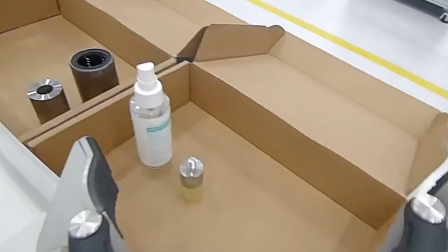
Quick check: width of the small spray bottle at (152,125)? No need to be exact.

I'd put it at 4 centimeters.

distance camera the dark cylinder at (93,72)
No need to be exact.

Close to 38 centimeters.

If you measured straight from the shorter metal-topped cylinder at (46,101) to the small spray bottle at (152,125) with a ruler, what would you get? No need to be exact.

Close to 15 centimeters.

